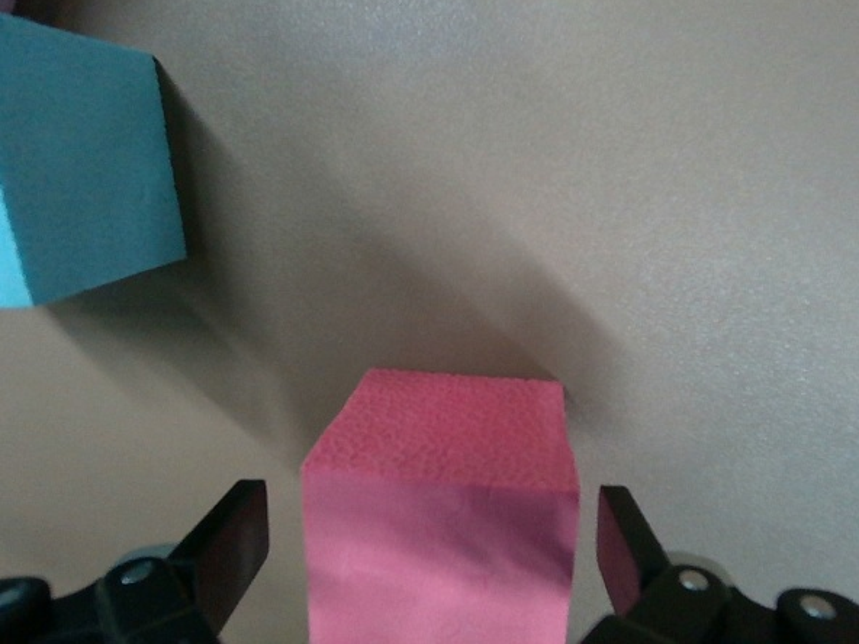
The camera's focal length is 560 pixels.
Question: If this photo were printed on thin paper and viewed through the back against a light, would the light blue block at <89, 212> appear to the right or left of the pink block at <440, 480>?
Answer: right

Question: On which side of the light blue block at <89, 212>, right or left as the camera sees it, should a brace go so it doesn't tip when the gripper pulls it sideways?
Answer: right

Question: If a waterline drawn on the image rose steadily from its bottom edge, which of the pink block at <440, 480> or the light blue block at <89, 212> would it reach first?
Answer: the pink block

